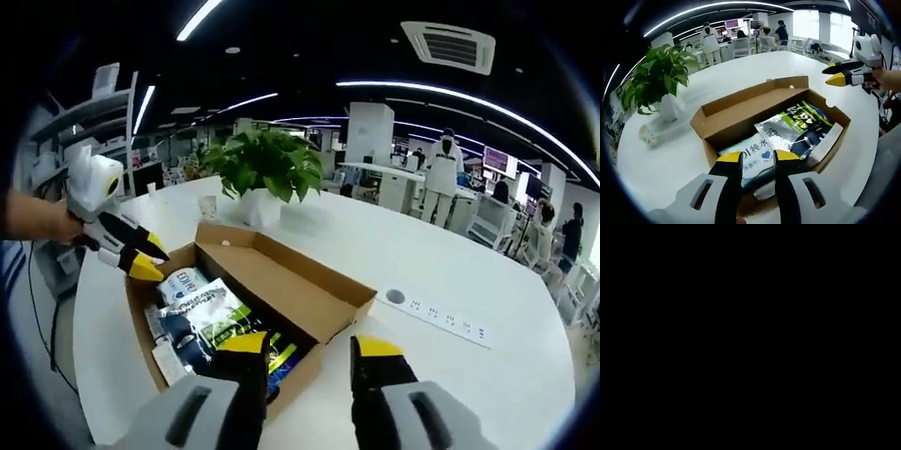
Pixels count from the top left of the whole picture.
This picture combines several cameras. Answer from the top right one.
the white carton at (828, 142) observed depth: 154 millimetres
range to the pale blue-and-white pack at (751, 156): 159 millimetres
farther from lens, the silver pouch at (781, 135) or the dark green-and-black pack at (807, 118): the dark green-and-black pack
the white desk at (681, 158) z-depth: 204 millimetres
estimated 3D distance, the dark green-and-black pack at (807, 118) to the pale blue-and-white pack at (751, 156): 153 millimetres
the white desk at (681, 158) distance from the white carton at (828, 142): 383 millimetres
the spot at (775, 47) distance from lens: 2572 millimetres
